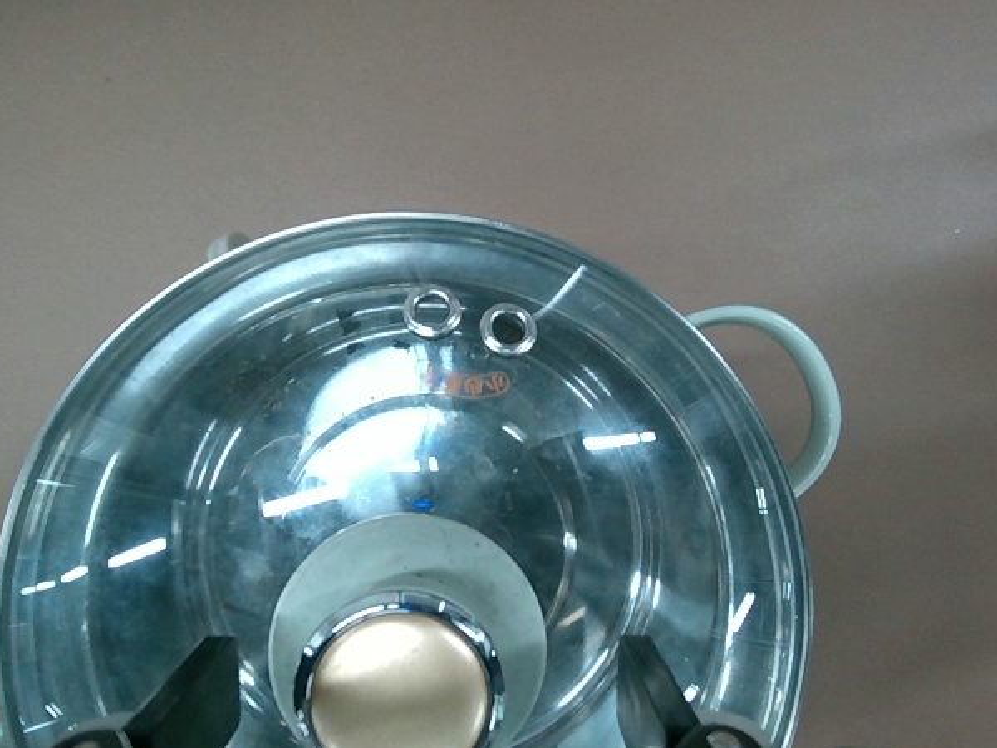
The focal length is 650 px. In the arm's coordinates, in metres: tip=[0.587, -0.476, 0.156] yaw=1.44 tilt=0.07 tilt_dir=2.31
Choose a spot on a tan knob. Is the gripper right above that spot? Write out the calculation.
Tan knob: pixel (401, 690)
Spot straight below the gripper: (430, 649)
Offset right in the image: about -0.005 m
Offset up in the image: about -0.001 m
Image right, in the arm's axes = (cos(yaw), sin(yaw)) = (cos(1.44), sin(1.44)) = (0.130, 0.991)
Image up, in the arm's axes = (-sin(yaw), cos(yaw)) = (-0.991, 0.130)
Move = offset right * image right + offset up * image up = -0.005 * (0.130, 0.991) + (-0.001) * (-0.991, 0.130) = (0.000, -0.005) m
New position = tip + move = (0.587, -0.476) + (0.000, -0.005) = (0.587, -0.481) m
Length of the move = sqrt(0.000^2 + (-0.005)^2) = 0.005 m
Lined up (within 0.02 m)? 0.005 < 0.02, so yes
